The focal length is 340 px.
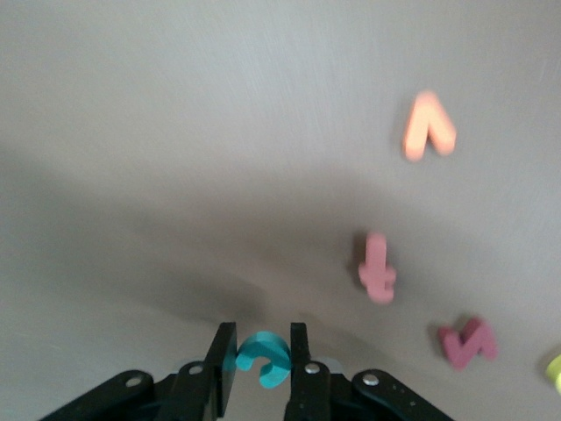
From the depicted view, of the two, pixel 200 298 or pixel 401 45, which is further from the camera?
pixel 200 298

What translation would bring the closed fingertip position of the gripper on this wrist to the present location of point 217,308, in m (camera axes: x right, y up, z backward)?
(-0.024, 0.012, -0.016)

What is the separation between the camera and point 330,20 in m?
0.15

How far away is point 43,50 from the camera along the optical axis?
0.16 meters

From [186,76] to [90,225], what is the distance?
90 millimetres

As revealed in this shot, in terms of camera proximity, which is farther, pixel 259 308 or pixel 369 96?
pixel 259 308

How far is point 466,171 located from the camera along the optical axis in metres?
0.16

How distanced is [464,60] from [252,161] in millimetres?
106

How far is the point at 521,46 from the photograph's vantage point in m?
0.15

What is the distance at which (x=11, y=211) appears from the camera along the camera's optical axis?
0.17 metres

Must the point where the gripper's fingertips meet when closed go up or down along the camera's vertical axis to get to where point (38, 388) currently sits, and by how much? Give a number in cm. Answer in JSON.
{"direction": "down", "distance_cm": 3.9}

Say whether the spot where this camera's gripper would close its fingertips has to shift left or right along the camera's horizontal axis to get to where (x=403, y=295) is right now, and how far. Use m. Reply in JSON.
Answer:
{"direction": "right", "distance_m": 0.072}

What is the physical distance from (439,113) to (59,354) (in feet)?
0.77

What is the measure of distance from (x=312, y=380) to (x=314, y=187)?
3.41 inches

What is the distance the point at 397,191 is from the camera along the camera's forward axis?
164 mm

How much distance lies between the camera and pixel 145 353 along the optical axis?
0.616 ft

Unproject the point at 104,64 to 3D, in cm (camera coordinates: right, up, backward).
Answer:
(-8.3, 7.0, -15.7)

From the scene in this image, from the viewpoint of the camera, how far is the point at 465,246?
0.552ft

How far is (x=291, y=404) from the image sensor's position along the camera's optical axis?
0.09 m

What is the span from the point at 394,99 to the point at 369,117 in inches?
0.54

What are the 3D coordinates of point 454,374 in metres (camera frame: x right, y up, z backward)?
(0.093, -0.087, -0.184)

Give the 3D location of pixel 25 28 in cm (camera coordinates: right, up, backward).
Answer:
(-11.8, 8.5, -15.5)

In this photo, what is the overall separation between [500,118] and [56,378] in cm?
27.1

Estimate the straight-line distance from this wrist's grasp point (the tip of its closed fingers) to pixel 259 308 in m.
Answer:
0.02
